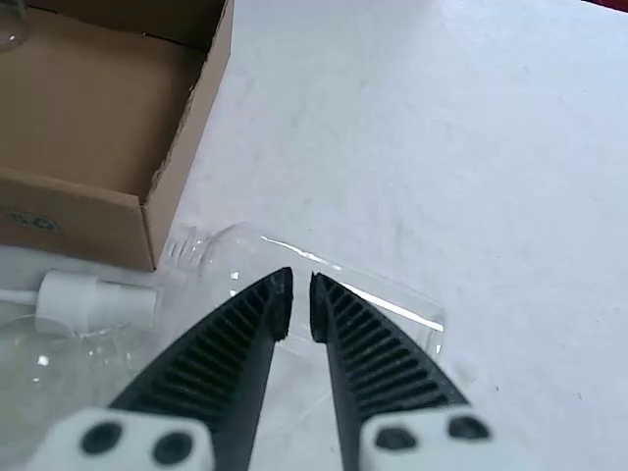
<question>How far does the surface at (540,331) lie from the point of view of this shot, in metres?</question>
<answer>0.218 metres</answer>
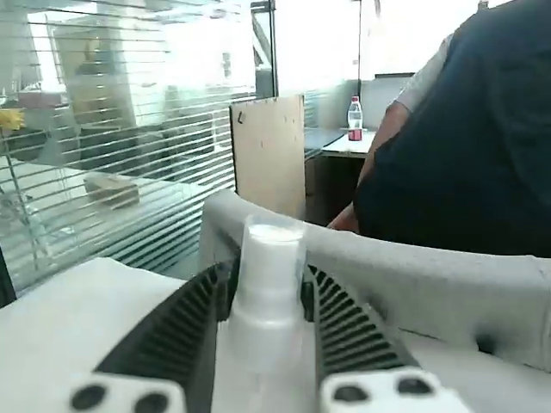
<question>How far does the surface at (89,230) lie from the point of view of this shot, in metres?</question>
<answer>0.842 metres</answer>
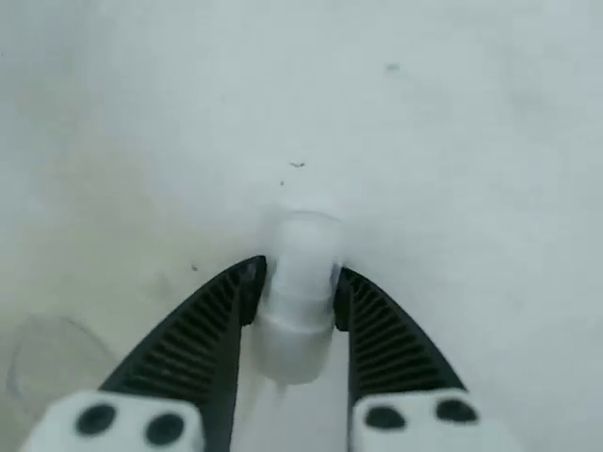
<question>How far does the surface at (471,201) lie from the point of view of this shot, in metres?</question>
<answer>0.118 metres</answer>
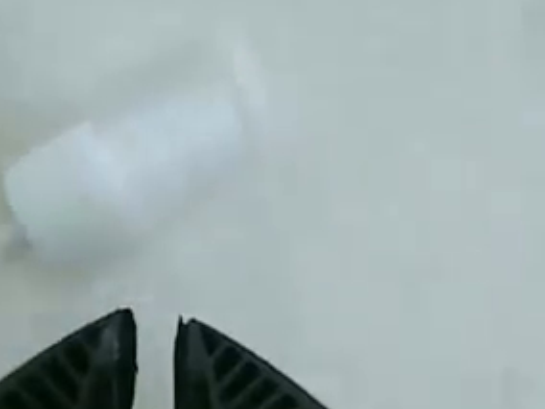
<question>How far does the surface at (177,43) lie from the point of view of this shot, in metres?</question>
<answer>0.150 metres</answer>
